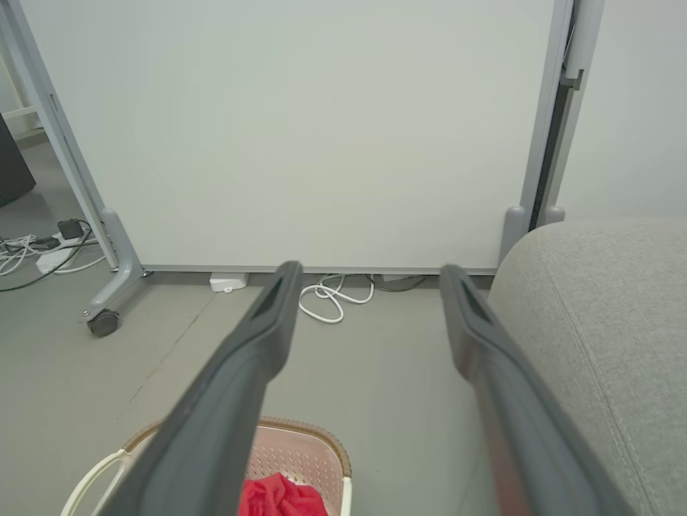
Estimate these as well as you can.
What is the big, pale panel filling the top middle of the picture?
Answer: It looks like a whiteboard on a wheeled metal stand.
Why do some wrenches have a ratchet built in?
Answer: A ratchet lets you keep turning a bolt by swinging the handle back and forth without taking the wrench off.
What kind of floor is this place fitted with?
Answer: It has a smooth, plain grey floor.
Distance of the spot at pixel 466,186 from the lens? Use a full sentence.
Answer: The spot at pixel 466,186 is at a depth of 70.5 cm.
Relative to the seat at 678,330, how far back does the basket at 306,448 sit? Use a full sentence.
Answer: Depth-wise, the basket at 306,448 exceeds the seat at 678,330 by 20.2 cm.
The spot at pixel 518,225 — depth? Use a full sentence.
Answer: As far as I can tell, the spot at pixel 518,225 is 72.6 cm from the camera.
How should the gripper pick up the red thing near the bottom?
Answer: Pinch a raised fold and lift gently.
